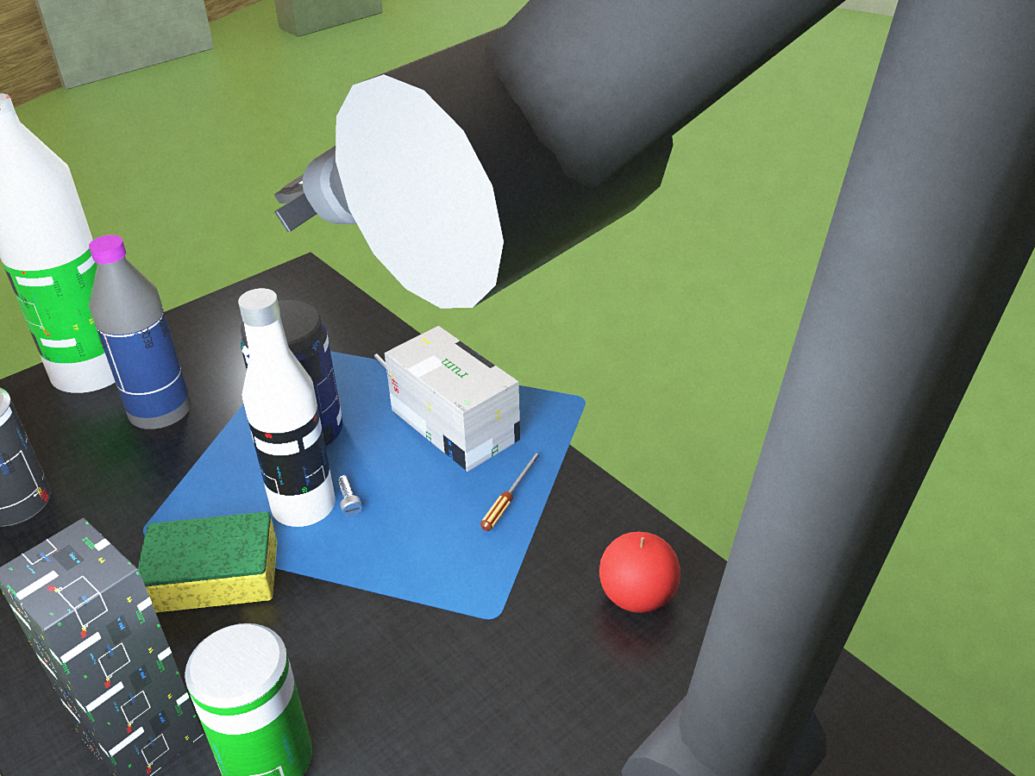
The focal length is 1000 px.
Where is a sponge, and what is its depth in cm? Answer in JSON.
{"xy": [209, 561], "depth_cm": 83.4}
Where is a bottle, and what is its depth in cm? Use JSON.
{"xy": [284, 418], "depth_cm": 83.7}
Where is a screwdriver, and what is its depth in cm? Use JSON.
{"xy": [504, 500], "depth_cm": 92.2}
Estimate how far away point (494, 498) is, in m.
0.940
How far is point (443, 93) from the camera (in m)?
0.329
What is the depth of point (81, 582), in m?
0.628
